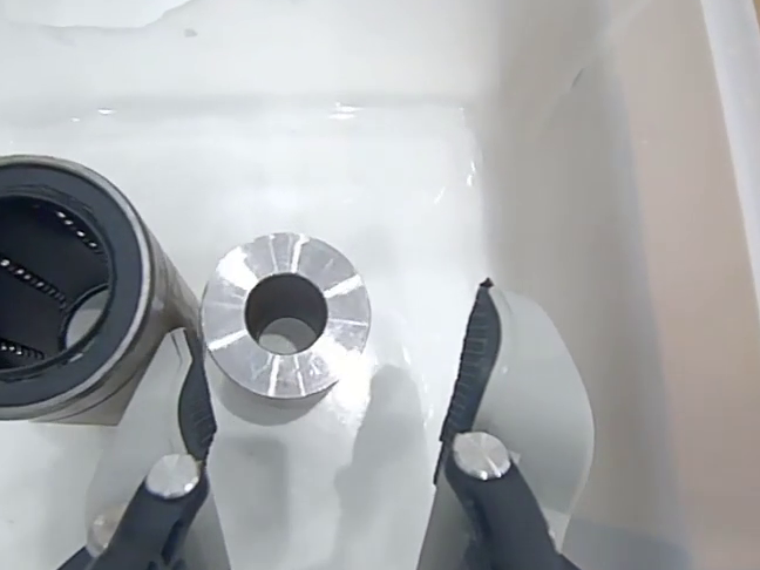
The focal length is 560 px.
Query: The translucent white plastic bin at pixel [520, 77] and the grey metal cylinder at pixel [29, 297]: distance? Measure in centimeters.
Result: Around 14.8 cm.
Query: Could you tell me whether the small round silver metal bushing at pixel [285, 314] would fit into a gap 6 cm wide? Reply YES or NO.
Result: YES.
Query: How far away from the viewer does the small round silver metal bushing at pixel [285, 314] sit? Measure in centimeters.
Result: Around 14.6 cm.
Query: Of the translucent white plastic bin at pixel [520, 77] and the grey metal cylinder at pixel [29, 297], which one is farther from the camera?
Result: The translucent white plastic bin.
